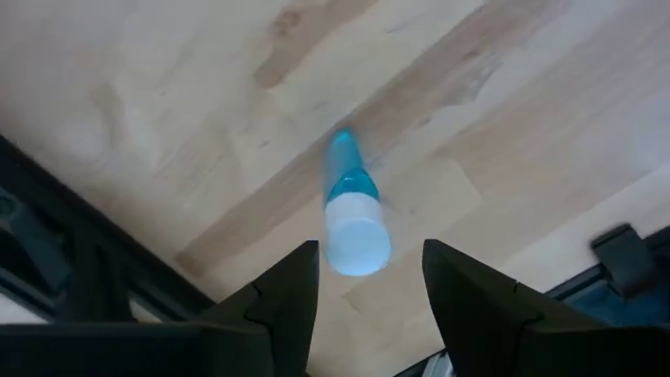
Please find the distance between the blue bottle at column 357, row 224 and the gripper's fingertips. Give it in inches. 0.4
